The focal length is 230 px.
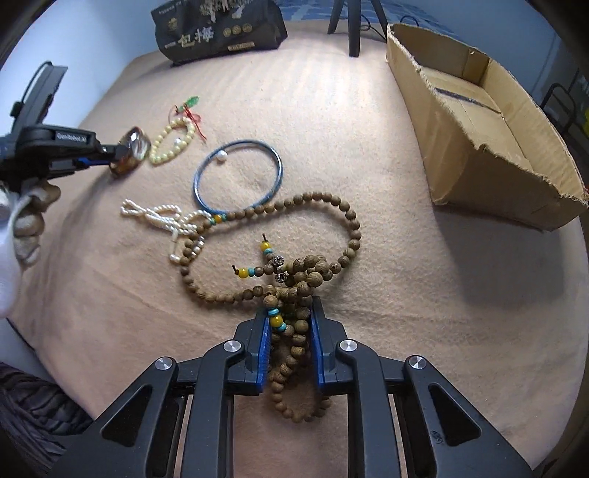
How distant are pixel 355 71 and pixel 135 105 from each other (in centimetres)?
33.5

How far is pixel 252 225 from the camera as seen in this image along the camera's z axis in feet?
0.478

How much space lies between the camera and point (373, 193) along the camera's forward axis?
0.468 ft

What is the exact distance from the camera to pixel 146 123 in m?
0.219

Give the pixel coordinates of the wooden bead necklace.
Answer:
(346, 227)

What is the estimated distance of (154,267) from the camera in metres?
0.145

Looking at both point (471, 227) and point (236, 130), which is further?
point (236, 130)

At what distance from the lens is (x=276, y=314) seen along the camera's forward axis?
0.333ft

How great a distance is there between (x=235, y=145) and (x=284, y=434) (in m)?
0.213

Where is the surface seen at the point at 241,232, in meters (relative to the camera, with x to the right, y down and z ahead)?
(-0.032, -0.007, 0.145)

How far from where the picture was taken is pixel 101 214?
0.578 feet

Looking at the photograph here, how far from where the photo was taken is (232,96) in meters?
0.206

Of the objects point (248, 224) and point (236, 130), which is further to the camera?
point (236, 130)

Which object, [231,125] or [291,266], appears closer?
[291,266]

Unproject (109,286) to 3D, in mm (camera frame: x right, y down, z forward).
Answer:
(-155, 37, 146)

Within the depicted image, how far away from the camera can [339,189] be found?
0.147 metres

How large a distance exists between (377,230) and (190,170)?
15.4 centimetres

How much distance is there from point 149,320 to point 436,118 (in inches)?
9.11
